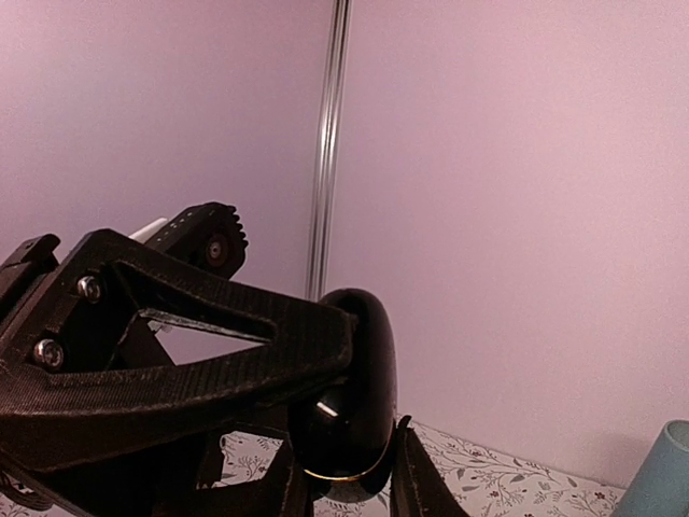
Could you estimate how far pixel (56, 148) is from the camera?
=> The distance between the lens and pixel (56, 148) is 377 mm.
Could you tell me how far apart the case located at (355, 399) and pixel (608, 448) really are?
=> The distance separating the case located at (355, 399) and pixel (608, 448) is roughly 630 mm.
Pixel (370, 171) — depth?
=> The depth of pixel (370, 171) is 725 mm.
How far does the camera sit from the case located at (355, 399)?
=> The case located at (355, 399) has a depth from the camera of 69 mm.
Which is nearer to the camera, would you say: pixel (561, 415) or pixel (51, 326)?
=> From the camera's viewpoint, the closer of pixel (561, 415) and pixel (51, 326) is pixel (51, 326).
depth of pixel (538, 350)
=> In camera coordinates, pixel (538, 350) has a depth of 526 mm.
